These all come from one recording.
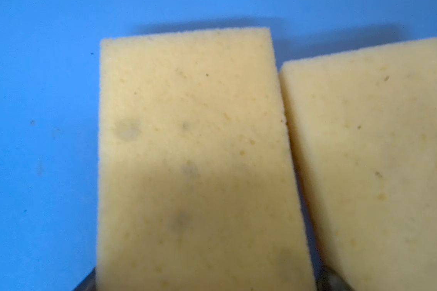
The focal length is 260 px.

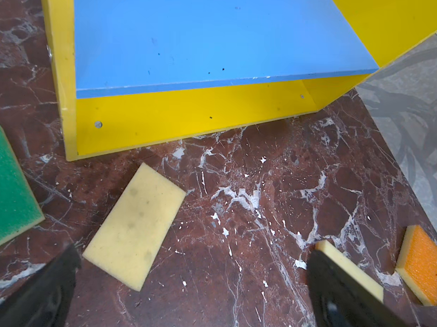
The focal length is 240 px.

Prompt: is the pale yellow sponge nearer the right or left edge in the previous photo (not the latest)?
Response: right

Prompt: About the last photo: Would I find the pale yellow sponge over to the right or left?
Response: left

